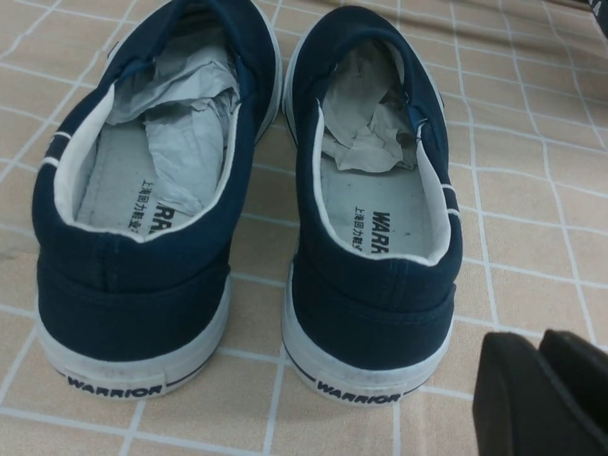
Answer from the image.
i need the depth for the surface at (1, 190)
270 millimeters
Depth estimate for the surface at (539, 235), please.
311 millimeters
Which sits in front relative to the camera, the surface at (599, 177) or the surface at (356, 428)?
the surface at (356, 428)
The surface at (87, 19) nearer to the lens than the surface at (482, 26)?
yes
